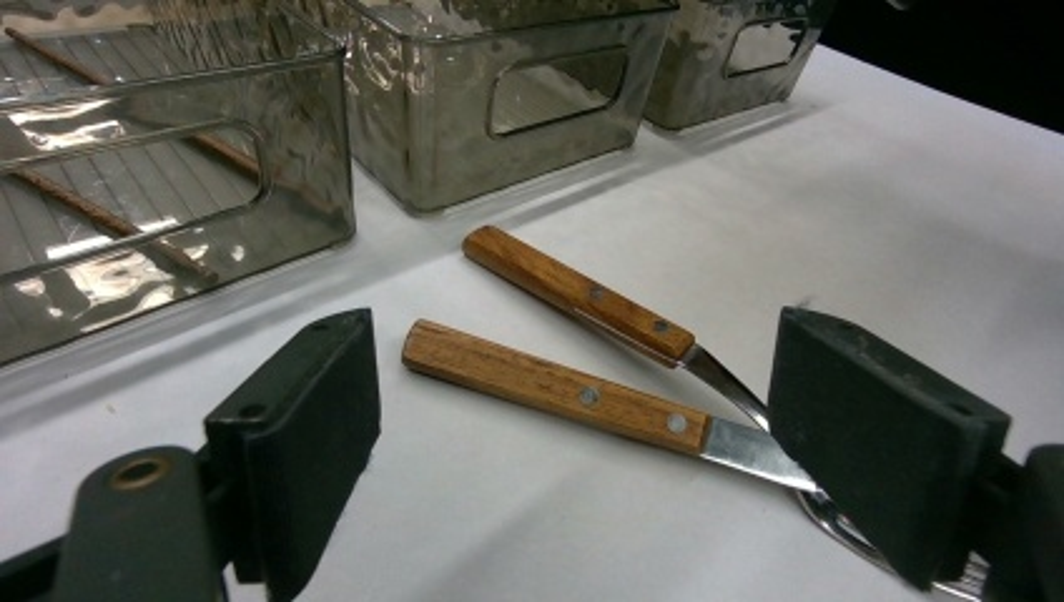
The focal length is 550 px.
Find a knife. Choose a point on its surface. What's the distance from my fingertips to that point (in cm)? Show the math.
Where the fingertips would meet: pixel (578, 337), depth ≈ 11.4 cm
Knife: pixel (452, 357), depth ≈ 17.4 cm
Forward = object depth - fingertip depth = 17.4 - 11.4 = 6.0 cm
Right of the fingertips ≈ -3.5 cm
Down from the fingertips ≈ 1.0 cm
Straight-line distance = √(forward² + right² + down²) = √(6.0² + (-3.5)² + 1.0²) = 7.0 cm
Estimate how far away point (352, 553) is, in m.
0.137
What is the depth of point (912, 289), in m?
0.254
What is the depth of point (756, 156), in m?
0.333
